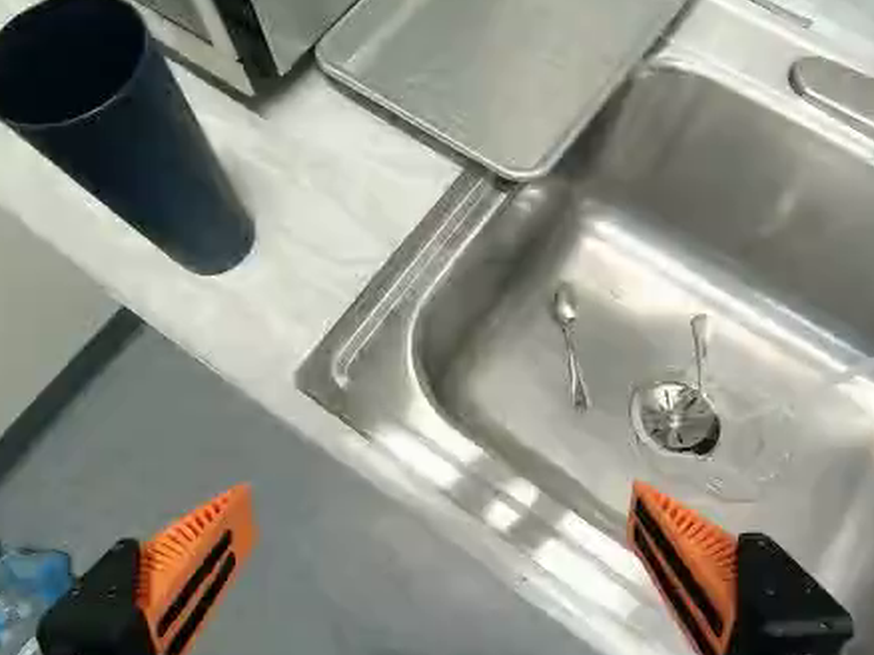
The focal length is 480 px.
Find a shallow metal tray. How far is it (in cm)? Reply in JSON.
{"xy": [507, 30], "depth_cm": 44.2}
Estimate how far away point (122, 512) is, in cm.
119.8
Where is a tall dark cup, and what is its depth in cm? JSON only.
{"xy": [138, 148], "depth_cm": 25.2}
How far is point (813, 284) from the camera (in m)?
0.52
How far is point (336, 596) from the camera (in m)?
1.14
